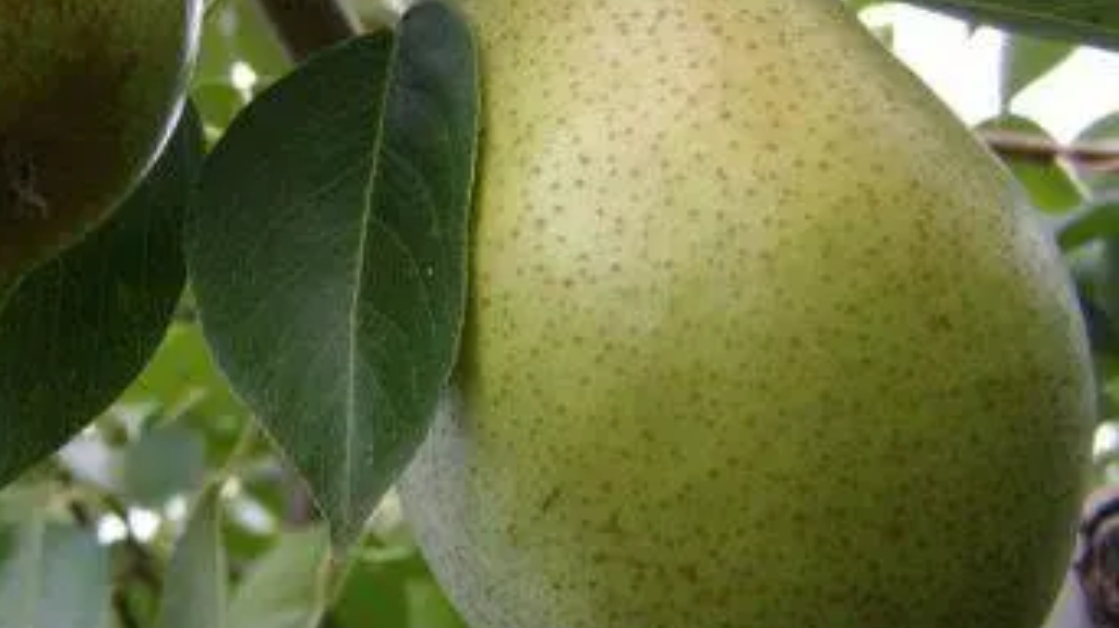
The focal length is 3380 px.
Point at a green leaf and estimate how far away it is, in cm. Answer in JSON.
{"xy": [345, 253], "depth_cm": 36.7}
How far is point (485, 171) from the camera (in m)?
0.366
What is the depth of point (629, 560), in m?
0.343
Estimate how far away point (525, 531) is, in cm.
34.9
